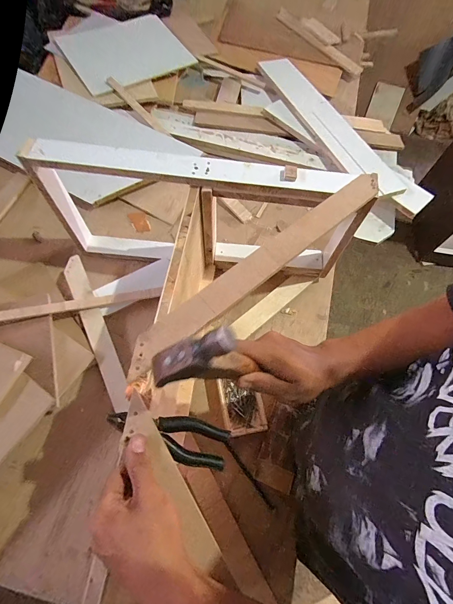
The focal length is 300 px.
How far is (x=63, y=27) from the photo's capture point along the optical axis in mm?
1095

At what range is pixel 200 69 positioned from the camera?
3.346 ft

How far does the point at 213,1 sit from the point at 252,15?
20.2 centimetres

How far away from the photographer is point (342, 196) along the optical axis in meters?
0.482

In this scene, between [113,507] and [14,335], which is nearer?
[113,507]

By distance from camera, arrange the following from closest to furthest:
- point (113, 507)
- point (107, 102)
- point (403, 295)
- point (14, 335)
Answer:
point (113, 507)
point (14, 335)
point (107, 102)
point (403, 295)

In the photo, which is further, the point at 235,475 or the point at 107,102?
the point at 107,102

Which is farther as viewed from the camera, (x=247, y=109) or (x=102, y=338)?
(x=247, y=109)

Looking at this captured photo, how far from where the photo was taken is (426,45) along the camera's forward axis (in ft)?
4.936

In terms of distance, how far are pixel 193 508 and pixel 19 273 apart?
0.651 metres

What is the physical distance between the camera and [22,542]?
501 millimetres

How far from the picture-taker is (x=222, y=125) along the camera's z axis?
36.93 inches

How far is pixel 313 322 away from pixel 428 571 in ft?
1.722

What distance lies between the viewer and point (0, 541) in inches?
19.51

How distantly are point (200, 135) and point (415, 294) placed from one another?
128.9 centimetres

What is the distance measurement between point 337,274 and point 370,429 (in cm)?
127.7

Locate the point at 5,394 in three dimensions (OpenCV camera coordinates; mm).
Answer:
(-382, 160, 528)

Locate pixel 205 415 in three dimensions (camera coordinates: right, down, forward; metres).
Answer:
(-0.041, 0.226, 0.609)

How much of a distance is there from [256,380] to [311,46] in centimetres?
123.4

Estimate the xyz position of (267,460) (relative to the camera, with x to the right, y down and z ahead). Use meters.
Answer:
(0.078, 0.299, 0.574)

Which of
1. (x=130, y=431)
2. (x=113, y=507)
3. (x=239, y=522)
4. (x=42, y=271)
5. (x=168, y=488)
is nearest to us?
(x=113, y=507)

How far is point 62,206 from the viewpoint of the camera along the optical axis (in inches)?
24.06

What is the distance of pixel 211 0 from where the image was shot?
121.9 centimetres
